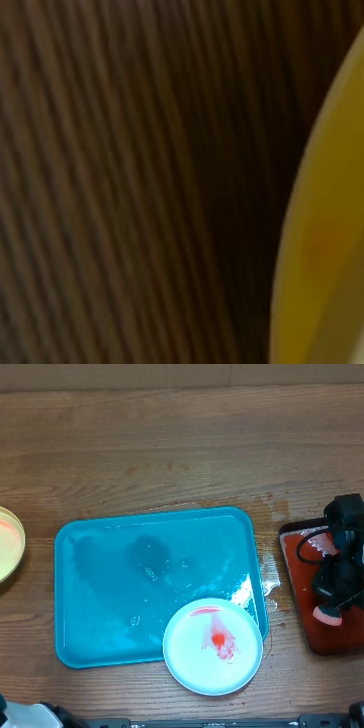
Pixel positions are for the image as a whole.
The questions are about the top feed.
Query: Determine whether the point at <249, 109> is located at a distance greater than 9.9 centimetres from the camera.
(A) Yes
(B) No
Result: A
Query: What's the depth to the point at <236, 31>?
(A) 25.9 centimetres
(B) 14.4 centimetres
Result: B
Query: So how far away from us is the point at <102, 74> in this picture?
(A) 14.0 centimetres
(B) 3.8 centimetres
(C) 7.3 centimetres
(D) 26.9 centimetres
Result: A
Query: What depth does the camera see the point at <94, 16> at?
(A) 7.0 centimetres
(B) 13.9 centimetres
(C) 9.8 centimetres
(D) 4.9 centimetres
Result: B
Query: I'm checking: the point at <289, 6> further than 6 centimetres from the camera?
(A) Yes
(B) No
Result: A
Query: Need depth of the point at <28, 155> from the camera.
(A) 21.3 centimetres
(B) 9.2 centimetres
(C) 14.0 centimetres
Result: C
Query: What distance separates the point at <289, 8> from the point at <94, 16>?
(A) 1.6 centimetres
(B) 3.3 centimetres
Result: B
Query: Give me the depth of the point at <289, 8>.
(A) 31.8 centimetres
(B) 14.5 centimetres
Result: B
